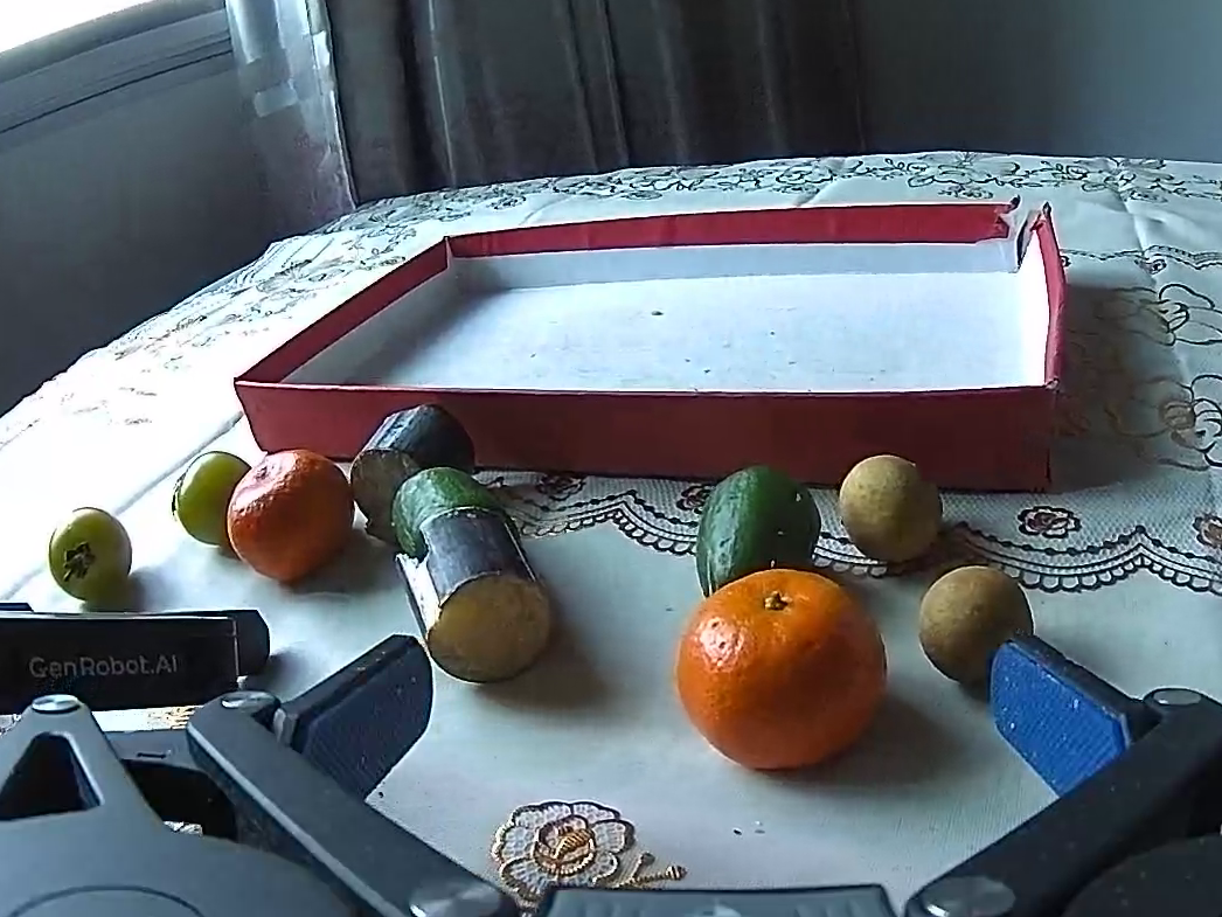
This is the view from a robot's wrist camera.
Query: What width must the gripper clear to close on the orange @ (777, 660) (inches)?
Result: approximately 1.6 in
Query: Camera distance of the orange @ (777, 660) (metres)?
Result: approximately 0.166 m
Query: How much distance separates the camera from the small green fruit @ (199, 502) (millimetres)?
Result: approximately 275 mm
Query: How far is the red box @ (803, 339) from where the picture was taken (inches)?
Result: approximately 14.6 in
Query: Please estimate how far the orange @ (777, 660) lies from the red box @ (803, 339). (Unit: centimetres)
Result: approximately 22.2 cm
